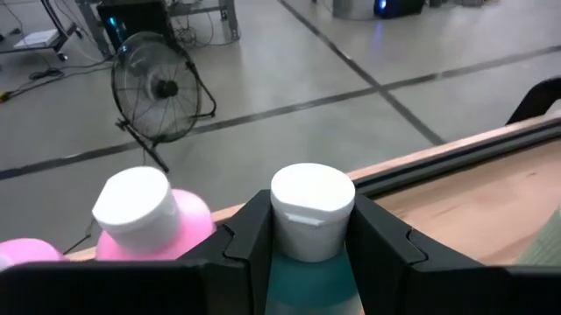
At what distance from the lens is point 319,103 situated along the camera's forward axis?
76.11 inches

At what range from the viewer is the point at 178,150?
1654 millimetres

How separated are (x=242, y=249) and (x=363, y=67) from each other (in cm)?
240.3

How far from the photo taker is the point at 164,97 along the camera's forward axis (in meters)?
1.458

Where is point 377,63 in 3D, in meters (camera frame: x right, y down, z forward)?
(0.773, -0.785, 2.300)

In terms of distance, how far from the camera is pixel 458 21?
282.9 centimetres

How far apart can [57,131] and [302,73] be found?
172.6 cm

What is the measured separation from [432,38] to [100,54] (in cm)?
305.3

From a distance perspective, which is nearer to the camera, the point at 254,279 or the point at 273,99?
the point at 254,279

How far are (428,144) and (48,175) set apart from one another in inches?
82.74

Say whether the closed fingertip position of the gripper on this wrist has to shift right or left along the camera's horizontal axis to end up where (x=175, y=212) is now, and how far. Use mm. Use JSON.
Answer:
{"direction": "left", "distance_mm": 52}

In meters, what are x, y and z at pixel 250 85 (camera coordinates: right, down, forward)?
(-0.241, -0.561, 2.136)

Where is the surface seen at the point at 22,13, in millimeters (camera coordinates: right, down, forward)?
(-2373, -1337, 2574)

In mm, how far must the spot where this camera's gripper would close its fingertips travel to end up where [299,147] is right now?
1530

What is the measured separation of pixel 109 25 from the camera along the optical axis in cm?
209.3

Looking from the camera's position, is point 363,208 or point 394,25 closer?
point 363,208

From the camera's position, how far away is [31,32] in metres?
2.513

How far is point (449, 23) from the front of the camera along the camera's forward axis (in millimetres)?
2805

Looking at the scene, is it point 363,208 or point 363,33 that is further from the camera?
point 363,33

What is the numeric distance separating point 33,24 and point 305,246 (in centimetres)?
364.1

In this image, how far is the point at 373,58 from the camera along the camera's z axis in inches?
93.02

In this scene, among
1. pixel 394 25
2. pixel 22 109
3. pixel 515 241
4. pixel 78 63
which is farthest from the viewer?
pixel 394 25

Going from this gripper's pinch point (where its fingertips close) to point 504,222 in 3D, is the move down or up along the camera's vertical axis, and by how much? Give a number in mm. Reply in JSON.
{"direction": "down", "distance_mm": 42}

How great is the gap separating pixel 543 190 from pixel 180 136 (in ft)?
5.056

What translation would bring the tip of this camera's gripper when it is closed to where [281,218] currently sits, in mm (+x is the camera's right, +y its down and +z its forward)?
(-10, -1, -22)

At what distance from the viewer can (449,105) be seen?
1.852 metres

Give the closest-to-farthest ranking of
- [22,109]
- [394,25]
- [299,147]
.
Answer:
[299,147], [22,109], [394,25]
